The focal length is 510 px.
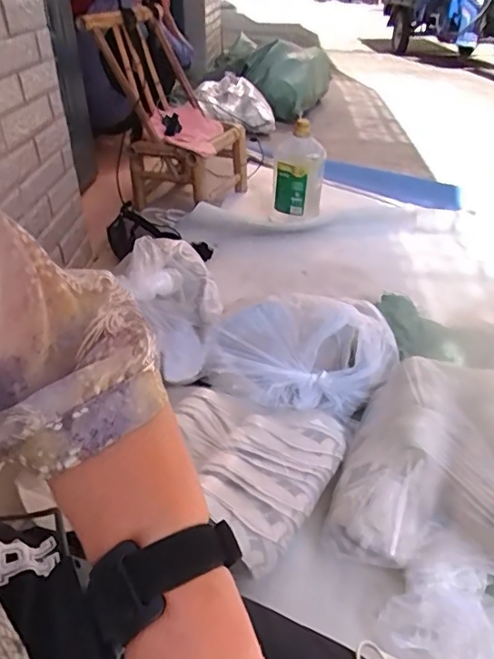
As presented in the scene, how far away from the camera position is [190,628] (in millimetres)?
221

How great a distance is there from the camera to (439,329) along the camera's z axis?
1.264m

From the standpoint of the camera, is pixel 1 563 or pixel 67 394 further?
pixel 1 563

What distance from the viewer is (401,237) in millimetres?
1730

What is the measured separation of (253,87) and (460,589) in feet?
8.411

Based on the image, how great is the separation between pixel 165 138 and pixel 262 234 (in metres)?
0.450

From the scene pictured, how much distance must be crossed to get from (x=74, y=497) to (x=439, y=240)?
171.2 centimetres

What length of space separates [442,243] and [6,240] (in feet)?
5.577

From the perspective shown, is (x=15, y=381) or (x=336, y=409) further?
(x=336, y=409)

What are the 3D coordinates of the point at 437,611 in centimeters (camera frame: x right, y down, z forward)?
(25.0, 37.1, 67.4)

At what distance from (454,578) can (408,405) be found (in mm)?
259

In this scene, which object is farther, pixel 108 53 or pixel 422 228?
pixel 422 228

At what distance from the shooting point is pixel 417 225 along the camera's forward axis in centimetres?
175.5

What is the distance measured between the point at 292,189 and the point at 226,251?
319mm

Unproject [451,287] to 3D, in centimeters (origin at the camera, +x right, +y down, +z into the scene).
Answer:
(58.7, -12.1, 146.7)

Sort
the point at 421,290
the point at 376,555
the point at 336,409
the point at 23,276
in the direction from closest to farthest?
1. the point at 23,276
2. the point at 376,555
3. the point at 336,409
4. the point at 421,290

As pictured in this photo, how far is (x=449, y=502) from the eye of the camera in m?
0.718

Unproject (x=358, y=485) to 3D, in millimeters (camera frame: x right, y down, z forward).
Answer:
(170, 238, 782)

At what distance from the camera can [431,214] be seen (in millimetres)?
1800

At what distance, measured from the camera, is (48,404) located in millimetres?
241

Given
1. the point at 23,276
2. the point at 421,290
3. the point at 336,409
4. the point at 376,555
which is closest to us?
the point at 23,276

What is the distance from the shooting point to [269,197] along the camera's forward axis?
6.597 feet

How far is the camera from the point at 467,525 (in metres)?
0.699
